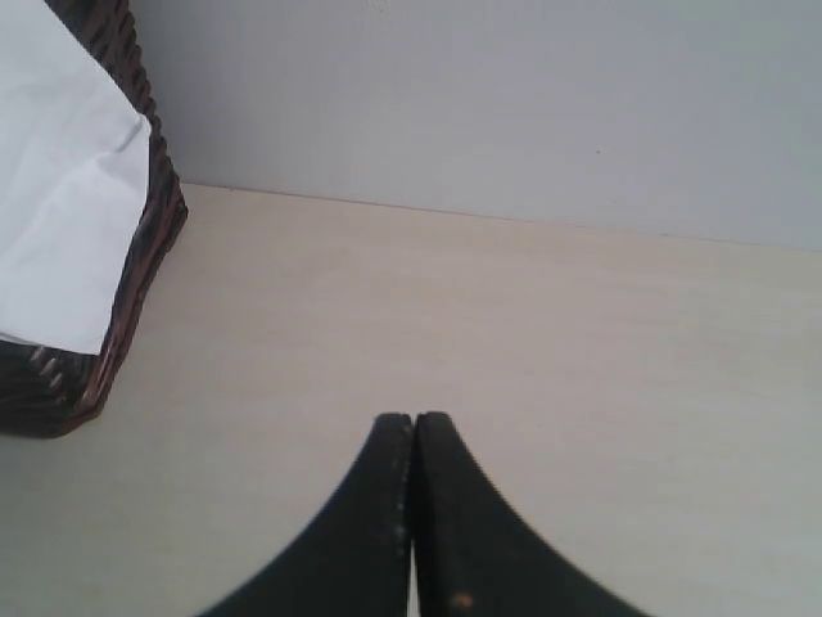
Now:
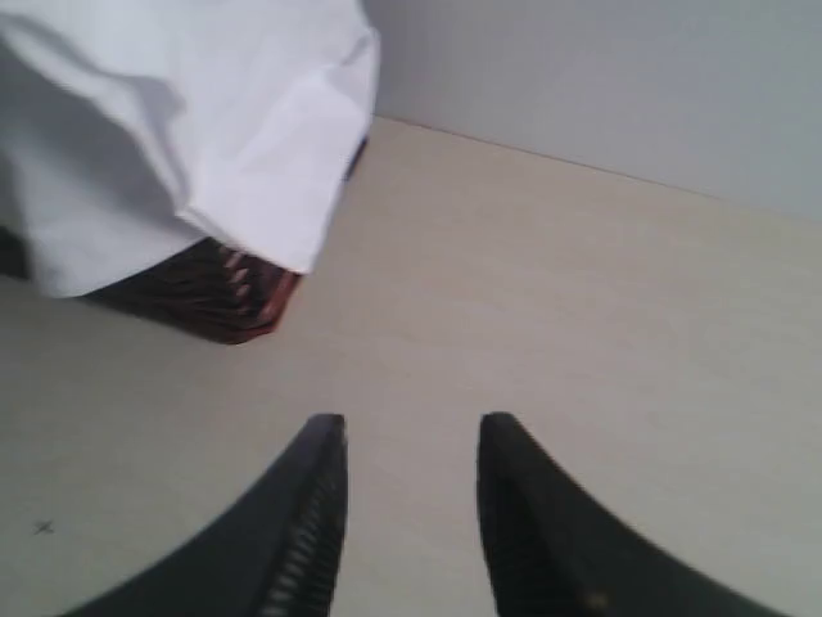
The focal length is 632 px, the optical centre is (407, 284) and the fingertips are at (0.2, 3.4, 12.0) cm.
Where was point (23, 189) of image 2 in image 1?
out of view
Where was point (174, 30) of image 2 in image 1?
out of view
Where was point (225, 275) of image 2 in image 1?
[33, 369]
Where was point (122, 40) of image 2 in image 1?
out of view
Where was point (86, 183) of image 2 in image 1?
out of view
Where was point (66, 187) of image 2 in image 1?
out of view
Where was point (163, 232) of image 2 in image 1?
out of view
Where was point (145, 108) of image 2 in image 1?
out of view
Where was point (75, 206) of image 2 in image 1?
out of view
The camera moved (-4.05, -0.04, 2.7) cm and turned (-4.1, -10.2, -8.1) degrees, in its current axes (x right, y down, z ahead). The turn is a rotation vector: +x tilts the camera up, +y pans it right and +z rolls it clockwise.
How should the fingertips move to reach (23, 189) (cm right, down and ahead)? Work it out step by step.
In image 1: out of view, so can't triangulate
Estimated depth: about 21.3 cm
Right of the camera: about -12.8 cm
Down from the camera: about -3.1 cm
From the fingertips = (right, down, depth) - fingertips = (-12.8, -3.1, 21.3) - (0.2, 3.4, 12.0) = (-13.0, -6.5, 9.3) cm
Between the fingers? no
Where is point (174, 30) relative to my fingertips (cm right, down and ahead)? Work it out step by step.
In image 1: out of view, so can't triangulate
Estimated depth: about 19.2 cm
Right of the camera = (x - centre x) * depth / focal length = (174 - 407) * 19.2 / 632 = -7.1 cm
Down from the camera = (y - centre y) * depth / focal length = (30 - 284) * 19.2 / 632 = -7.7 cm
From the fingertips = (right, down, depth) - fingertips = (-7.1, -7.7, 19.2) - (0.2, 3.4, 12.0) = (-7.3, -11.1, 7.2) cm
Between the fingers? no
